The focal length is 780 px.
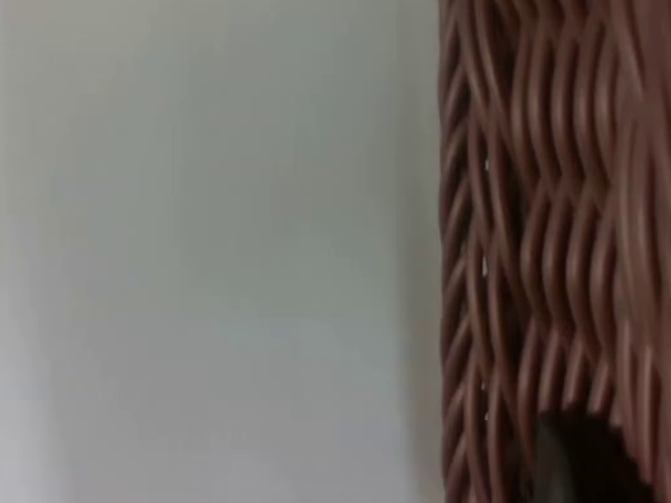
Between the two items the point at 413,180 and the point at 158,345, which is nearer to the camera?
the point at 158,345

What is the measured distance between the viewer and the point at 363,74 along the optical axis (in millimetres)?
252

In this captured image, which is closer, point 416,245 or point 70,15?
point 70,15

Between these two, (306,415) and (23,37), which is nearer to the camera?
(23,37)

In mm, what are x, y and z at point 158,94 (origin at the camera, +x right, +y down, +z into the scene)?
(-51, -45, 225)

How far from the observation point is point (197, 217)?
0.232m

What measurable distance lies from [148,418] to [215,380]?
22 mm

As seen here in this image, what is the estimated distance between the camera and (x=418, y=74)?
10.23 inches

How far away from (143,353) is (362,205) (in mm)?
83

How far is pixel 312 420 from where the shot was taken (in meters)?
0.251

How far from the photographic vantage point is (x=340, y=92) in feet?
0.816

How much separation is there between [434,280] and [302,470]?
0.077 metres

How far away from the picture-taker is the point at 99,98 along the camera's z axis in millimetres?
218

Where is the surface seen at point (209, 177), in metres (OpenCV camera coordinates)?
(-0.038, -0.022, 0.233)

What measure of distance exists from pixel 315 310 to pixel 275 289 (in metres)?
0.015

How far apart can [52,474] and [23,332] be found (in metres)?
0.041

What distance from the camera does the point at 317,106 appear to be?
9.68 inches

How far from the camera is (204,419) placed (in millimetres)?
236

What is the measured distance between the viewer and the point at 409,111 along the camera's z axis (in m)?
0.259

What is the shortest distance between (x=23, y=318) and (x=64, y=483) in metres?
0.048

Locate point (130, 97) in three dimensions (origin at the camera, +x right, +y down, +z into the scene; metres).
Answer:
(-0.058, -0.044, 0.222)
